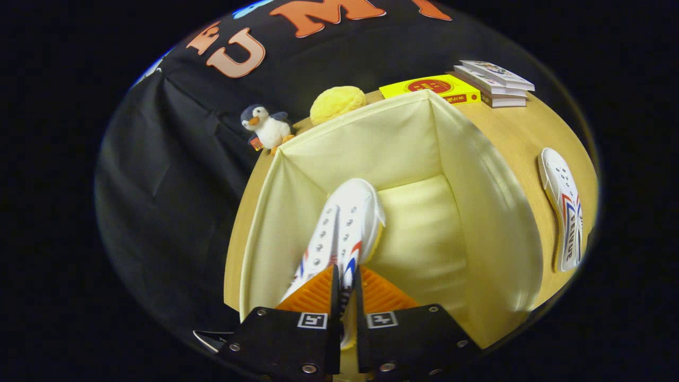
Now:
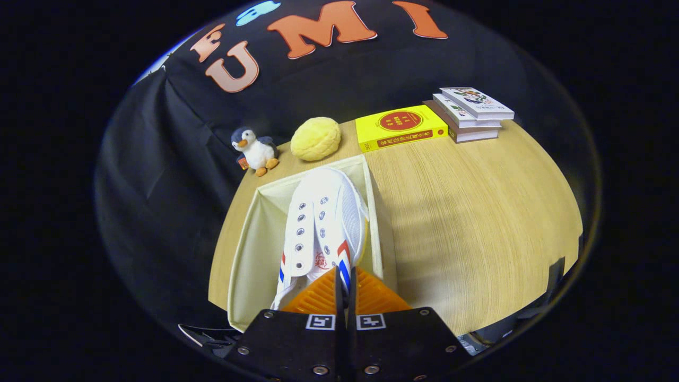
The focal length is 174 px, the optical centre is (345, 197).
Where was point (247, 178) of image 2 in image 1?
[261, 160]
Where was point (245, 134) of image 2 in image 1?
[256, 111]
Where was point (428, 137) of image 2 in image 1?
[462, 101]
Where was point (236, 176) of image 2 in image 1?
[249, 162]
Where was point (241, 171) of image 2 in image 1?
[254, 154]
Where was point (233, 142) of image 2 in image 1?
[243, 121]
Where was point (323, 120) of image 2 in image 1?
[346, 87]
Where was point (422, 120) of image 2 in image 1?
[452, 86]
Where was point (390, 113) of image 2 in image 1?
[416, 81]
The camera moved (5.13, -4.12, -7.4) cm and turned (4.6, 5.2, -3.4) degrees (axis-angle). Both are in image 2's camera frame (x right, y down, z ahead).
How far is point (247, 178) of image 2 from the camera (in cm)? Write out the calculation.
Match in image 1: (261, 160)
Lens distortion: too large to triangulate
Depth ≈ 68.7 cm
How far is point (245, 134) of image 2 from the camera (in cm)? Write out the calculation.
Match in image 1: (256, 111)
Lens distortion: too large to triangulate
Depth ≈ 52.2 cm
